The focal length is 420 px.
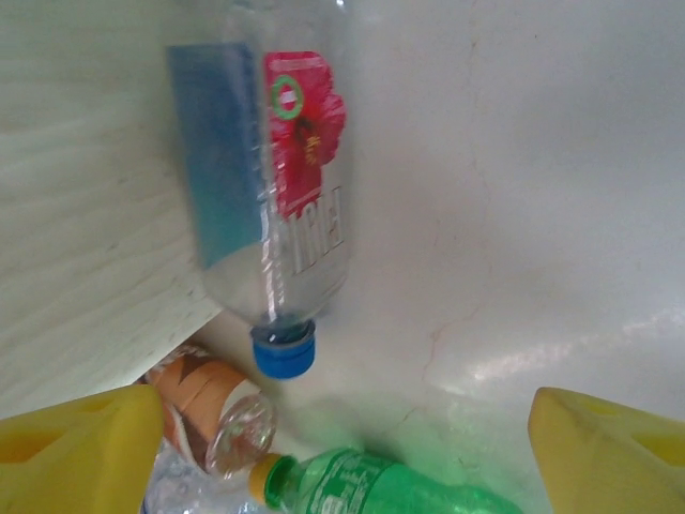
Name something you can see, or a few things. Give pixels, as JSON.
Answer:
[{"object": "clear blue-labelled plastic bottle", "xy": [273, 193]}]

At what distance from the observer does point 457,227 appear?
161mm

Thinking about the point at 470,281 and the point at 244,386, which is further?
the point at 244,386

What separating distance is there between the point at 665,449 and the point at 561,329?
0.291 ft

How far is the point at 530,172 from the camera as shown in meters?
0.14

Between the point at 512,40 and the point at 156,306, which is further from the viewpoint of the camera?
the point at 156,306

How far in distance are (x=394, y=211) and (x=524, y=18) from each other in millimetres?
79

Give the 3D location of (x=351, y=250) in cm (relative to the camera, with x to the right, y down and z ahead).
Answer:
(0.5, -0.3, 19.2)

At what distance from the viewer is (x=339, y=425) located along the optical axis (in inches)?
10.08

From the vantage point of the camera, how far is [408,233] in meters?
0.17

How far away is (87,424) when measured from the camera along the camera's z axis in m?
0.07

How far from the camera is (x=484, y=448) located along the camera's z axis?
200mm

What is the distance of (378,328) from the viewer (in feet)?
0.67

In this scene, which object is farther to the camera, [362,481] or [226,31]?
[362,481]

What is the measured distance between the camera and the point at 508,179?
0.470 ft

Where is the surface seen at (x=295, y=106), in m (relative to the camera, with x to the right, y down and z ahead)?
(-0.014, -0.047, 0.130)

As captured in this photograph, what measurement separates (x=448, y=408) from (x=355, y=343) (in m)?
0.06

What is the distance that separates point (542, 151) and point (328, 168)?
7.2 centimetres
